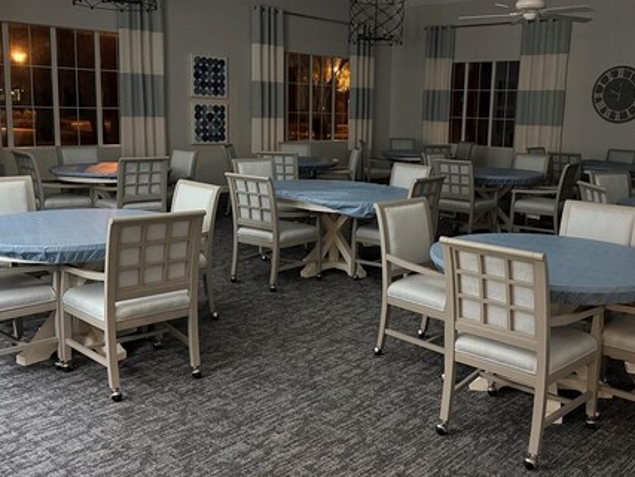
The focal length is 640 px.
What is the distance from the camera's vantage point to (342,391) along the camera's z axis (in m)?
3.19

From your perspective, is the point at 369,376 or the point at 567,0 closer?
the point at 369,376

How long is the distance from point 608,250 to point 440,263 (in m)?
0.85

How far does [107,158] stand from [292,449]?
19.7 feet

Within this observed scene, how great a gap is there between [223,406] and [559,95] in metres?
7.38

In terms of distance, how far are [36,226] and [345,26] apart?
771 cm

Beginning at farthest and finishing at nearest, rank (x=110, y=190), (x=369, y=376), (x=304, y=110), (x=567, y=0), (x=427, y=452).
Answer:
(x=304, y=110) → (x=567, y=0) → (x=110, y=190) → (x=369, y=376) → (x=427, y=452)

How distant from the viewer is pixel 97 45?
767cm

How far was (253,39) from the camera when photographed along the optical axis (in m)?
8.90

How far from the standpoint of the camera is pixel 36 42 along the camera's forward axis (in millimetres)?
7250

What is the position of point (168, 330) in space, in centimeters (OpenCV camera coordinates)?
(-80, 50, 361)

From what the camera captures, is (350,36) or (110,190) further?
(350,36)

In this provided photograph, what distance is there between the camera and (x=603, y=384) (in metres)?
2.88

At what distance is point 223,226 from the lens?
7.31 m

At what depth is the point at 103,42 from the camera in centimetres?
771

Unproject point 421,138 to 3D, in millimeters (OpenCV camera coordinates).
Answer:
(1745, -1668, 10549)

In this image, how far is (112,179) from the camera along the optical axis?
590 cm

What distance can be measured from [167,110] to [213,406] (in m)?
5.92

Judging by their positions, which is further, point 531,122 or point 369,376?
point 531,122

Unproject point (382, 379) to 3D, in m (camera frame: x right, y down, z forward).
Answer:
(0.34, 0.72, 3.31)

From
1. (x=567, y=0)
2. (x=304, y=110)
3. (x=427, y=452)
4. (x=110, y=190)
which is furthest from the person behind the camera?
(x=304, y=110)

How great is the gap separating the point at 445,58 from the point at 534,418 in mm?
8415

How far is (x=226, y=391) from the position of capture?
10.5 feet
